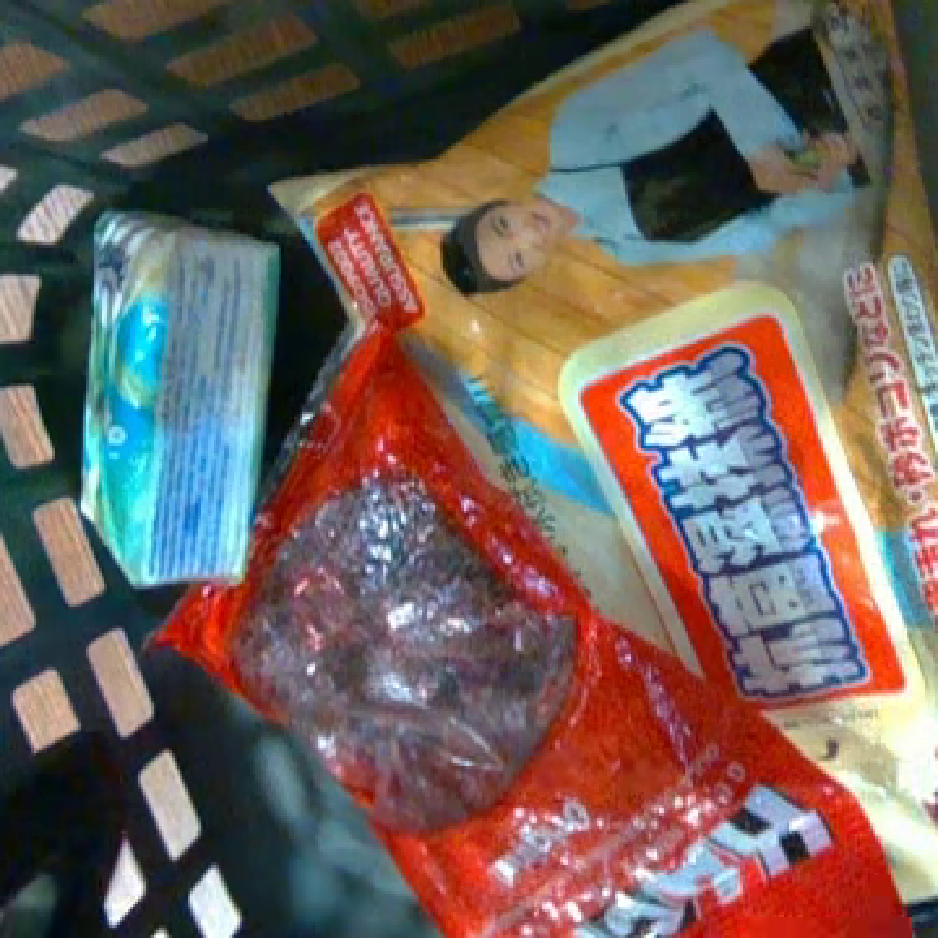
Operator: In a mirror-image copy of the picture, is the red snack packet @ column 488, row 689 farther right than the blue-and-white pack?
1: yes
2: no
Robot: 2
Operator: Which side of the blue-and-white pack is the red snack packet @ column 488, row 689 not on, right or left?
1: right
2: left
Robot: 2
